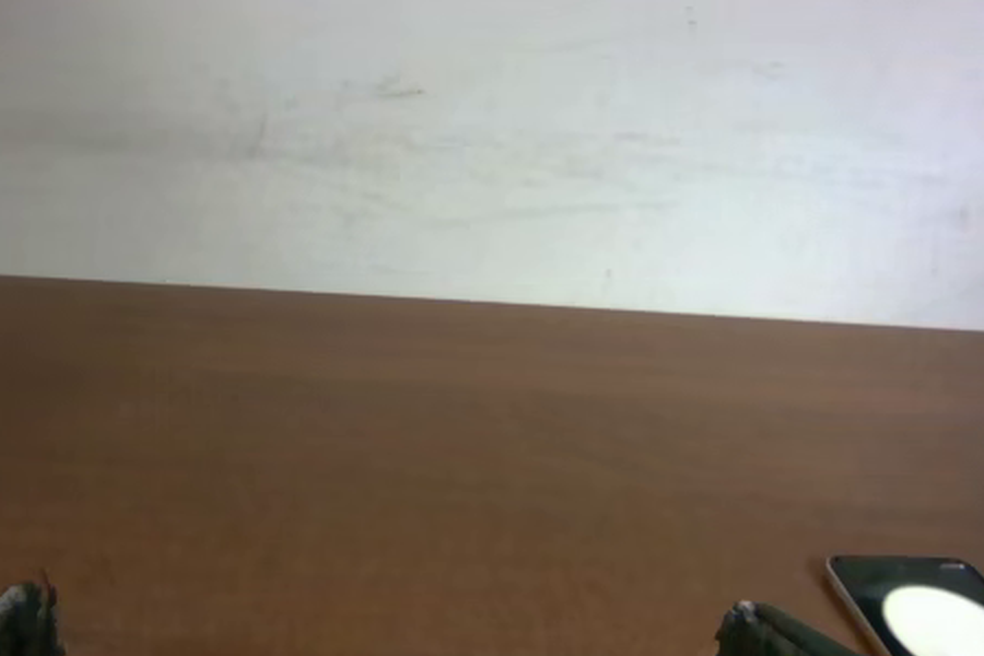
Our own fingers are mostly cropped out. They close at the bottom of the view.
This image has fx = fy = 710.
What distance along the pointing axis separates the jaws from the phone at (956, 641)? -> Along the gripper's pointing direction, the phone at (956, 641) lies ahead of the fingertips by 6.1 inches.
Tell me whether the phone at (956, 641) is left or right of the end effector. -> Compared with the jaws, the phone at (956, 641) is off to the right.
